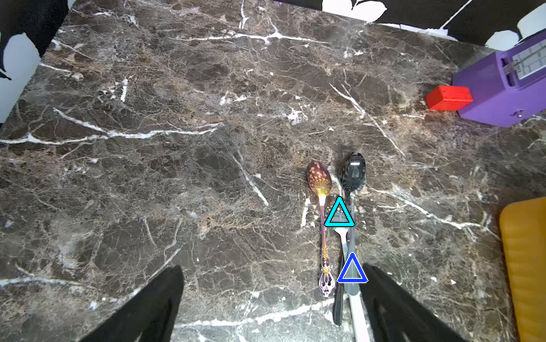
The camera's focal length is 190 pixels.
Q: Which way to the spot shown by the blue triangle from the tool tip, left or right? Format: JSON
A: {"result": "right"}
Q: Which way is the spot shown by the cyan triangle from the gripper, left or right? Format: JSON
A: {"result": "right"}
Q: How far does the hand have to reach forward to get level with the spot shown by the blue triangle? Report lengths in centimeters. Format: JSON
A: {"result_cm": 10.1}
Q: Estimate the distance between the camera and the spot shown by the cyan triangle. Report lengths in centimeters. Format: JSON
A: {"result_cm": 27.5}
